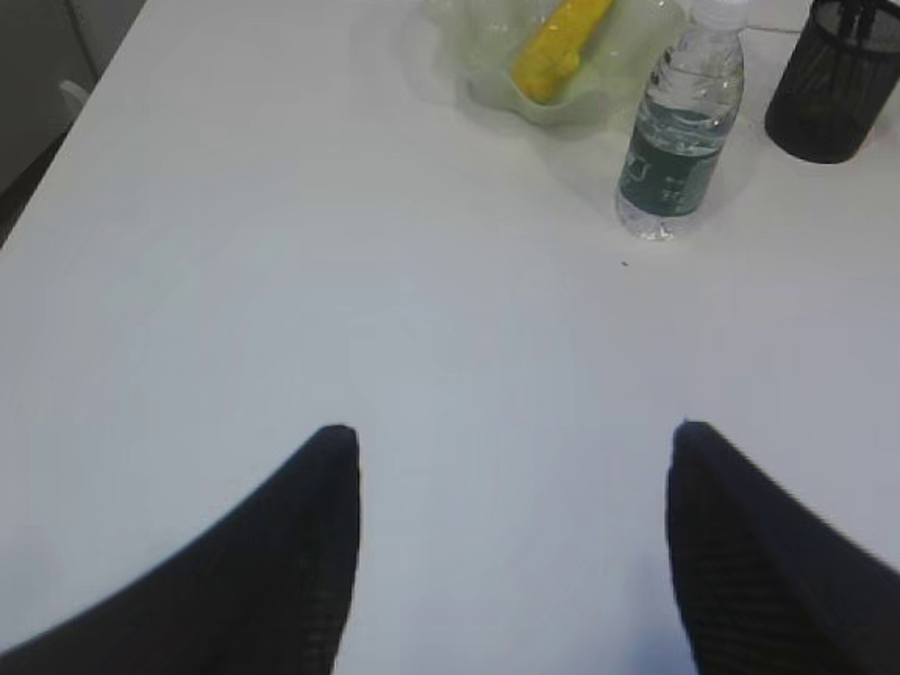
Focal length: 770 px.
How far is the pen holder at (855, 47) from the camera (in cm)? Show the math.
Actual size ≈ 7.5 cm
Edges: (795, 50), (883, 103)
Size in the image = √((883 - 795)² + (103 - 50)²) = 103 px
Depth = focal length · actual size / size in the image = 770 · 7.5 / 103 = 56.1 cm
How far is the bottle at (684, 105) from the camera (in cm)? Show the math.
Actual size ≈ 5.5 cm
Edges: (646, 92), (731, 122)
Size in the image = √((731 - 646)² + (122 - 92)²) = 90 px
Depth = focal length · actual size / size in the image = 770 · 5.5 / 90 = 47.1 cm
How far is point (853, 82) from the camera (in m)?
0.56
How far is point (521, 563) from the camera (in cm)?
38.9
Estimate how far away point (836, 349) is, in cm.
49.6
